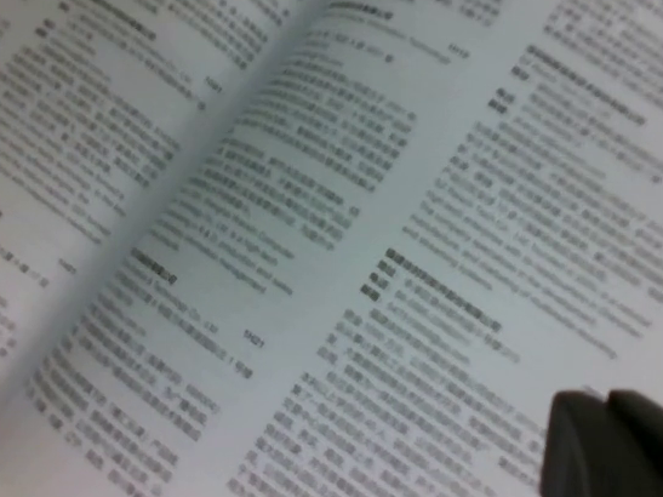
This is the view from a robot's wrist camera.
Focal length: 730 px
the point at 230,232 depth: 265 mm
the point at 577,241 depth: 245 mm
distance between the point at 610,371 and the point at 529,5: 136 mm
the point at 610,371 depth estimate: 233 mm
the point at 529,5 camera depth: 276 mm
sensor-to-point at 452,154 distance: 260 mm
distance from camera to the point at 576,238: 246 mm
